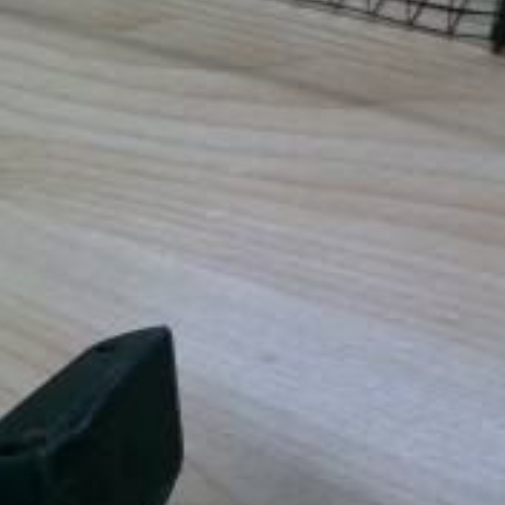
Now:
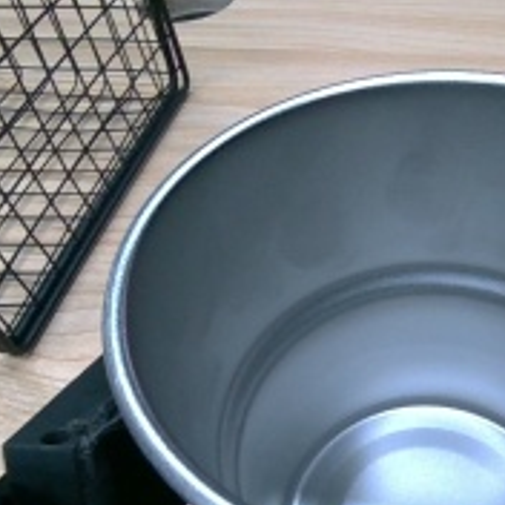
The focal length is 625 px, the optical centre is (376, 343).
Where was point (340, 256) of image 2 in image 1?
out of view
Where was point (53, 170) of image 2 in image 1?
out of view
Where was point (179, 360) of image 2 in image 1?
out of view
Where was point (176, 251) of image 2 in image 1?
out of view
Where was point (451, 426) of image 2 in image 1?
out of view
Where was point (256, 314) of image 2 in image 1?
out of view
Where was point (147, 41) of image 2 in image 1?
out of view
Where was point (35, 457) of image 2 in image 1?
on the gripper
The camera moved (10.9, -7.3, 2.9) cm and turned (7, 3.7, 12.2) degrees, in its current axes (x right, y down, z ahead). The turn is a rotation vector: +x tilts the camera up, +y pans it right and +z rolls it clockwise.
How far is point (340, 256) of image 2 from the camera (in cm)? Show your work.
Match in image 1: out of view, so can't triangulate
Estimated depth ≈ 10.1 cm
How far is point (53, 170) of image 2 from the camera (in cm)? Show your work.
Match in image 1: out of view, so can't triangulate
Estimated depth ≈ 22.5 cm
